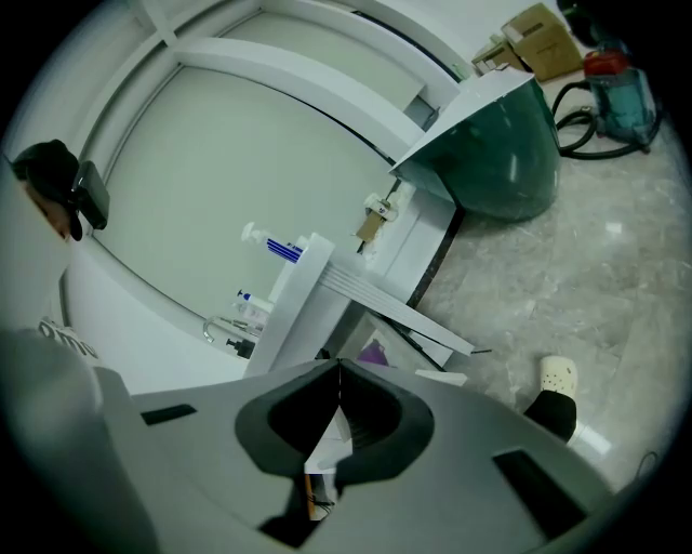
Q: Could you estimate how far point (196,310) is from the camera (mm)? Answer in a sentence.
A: The range from the camera to point (196,310) is 846 mm.
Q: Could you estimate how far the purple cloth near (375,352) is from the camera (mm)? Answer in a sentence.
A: The range from the camera to the purple cloth near (375,352) is 406 mm.
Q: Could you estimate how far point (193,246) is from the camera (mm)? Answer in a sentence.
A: The range from the camera to point (193,246) is 770 mm.
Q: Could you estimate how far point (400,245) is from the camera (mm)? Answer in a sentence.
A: The range from the camera to point (400,245) is 871 mm.
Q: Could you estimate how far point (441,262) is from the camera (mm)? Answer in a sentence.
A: The range from the camera to point (441,262) is 965 mm.
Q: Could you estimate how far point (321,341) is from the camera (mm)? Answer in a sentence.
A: The range from the camera to point (321,341) is 367 mm.
